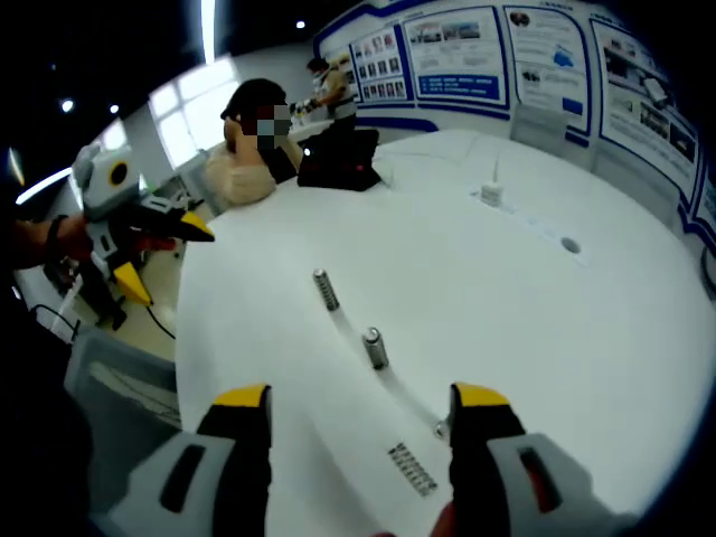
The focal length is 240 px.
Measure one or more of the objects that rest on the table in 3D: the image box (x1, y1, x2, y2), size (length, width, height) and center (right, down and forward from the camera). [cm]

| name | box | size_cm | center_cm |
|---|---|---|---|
| silver metal cylinder | [361, 327, 389, 370] | [1.5, 1.1, 5.7] | [1.6, 7.1, 18.8] |
| silver metal cylinder | [313, 268, 340, 311] | [1.5, 0.9, 5.6] | [-3.2, 2.6, 25.2] |

